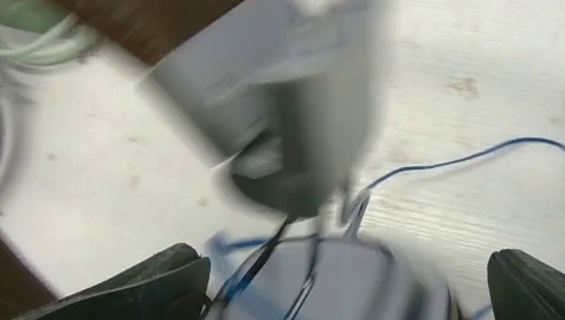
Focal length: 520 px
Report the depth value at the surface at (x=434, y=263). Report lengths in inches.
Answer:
Approximately 11.5 inches.
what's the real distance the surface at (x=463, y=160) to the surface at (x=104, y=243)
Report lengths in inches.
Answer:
roughly 9.9 inches
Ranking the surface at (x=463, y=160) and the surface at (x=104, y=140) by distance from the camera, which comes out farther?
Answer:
The surface at (x=104, y=140), I'd say.
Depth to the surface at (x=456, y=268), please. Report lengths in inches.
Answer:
Approximately 11.3 inches.
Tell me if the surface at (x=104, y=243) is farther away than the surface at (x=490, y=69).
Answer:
Yes.
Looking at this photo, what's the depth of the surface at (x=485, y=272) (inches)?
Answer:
Approximately 11.0 inches.
